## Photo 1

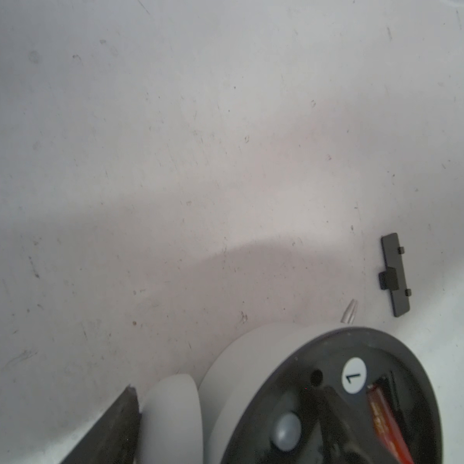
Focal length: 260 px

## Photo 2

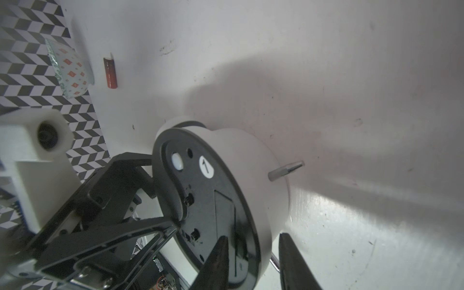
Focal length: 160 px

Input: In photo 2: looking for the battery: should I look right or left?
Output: left
